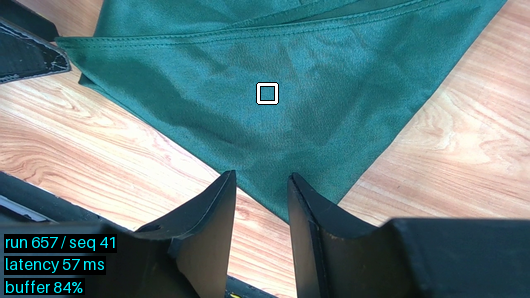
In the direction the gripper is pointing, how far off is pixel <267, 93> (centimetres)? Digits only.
6.8
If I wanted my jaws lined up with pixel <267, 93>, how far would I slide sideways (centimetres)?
right 0.5
